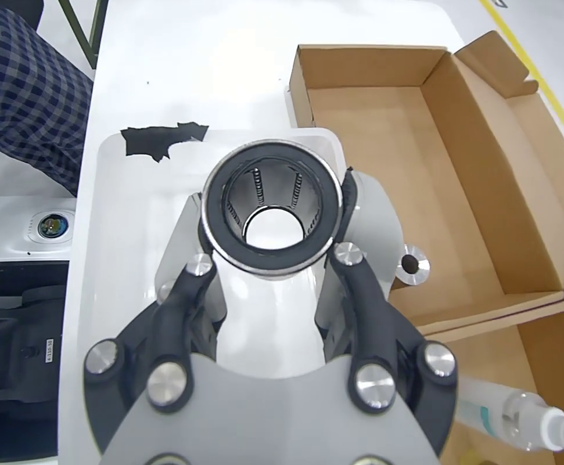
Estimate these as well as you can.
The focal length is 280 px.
- Is point x=325, y=39 out past 39 inches from the camera? Answer yes or no.
= no
- in the picture how much farther away point x=219, y=89 is than point x=392, y=258
Give it in inches. Roughly is fine. Leave out the unit.
= 10
- Checking: how far is point x=72, y=402 from my camera right now? Give it in inches. Roughly is fine. Leave out the unit.
= 10
- How far is point x=219, y=89 to point x=392, y=258? Give it in inches. Roughly is fine. Leave out the unit.
= 13
- Which is more close to camera, point x=348, y=248 or point x=43, y=86?
= point x=348, y=248
- Find the depth of point x=169, y=170. Give it in inches. Roughly is fine. Leave out the unit.
= 10
- Kindly provide the distance between point x=169, y=170 and point x=43, y=86. Give it in inches. Roughly is fine. Leave out the unit.
= 11
